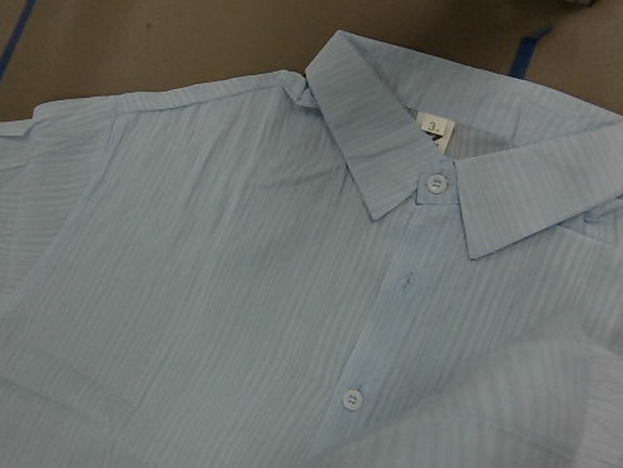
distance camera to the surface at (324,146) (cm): 40
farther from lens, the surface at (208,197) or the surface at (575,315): surface at (208,197)
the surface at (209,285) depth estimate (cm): 40
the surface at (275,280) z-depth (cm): 39
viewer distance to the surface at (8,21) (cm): 48
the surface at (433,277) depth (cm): 37
